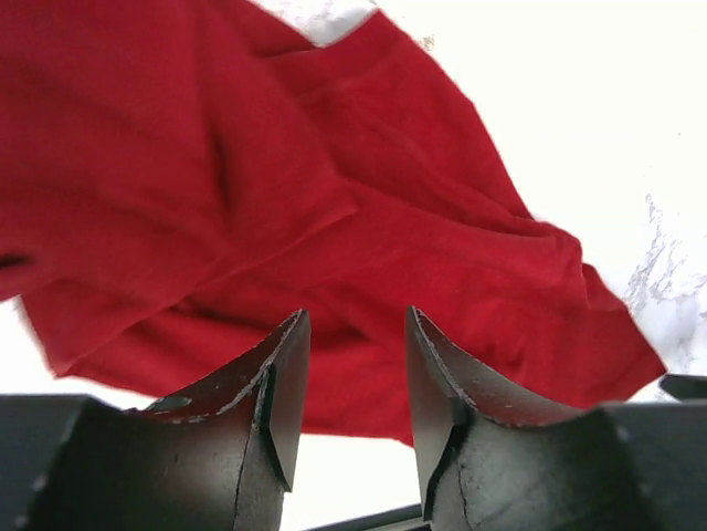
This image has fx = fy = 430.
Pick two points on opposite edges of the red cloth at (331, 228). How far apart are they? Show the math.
True size ≈ 22.0 cm
Edges: (331, 45), (331, 431)
Size in the image = 431 - 45 = 386 px
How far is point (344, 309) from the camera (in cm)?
24.9
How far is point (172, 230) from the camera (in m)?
0.17
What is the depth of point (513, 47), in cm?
25.1
